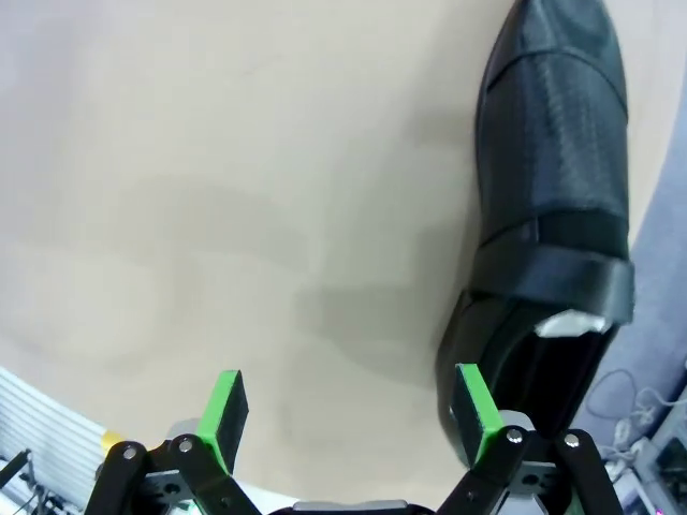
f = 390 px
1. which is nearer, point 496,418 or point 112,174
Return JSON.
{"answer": "point 496,418"}
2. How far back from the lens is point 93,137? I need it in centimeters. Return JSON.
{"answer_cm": 20.5}
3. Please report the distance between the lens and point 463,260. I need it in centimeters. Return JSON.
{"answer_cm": 22.0}
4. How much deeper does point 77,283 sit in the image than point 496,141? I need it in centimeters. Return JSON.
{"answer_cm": 7.6}
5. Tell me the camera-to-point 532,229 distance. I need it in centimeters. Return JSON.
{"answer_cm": 13.8}
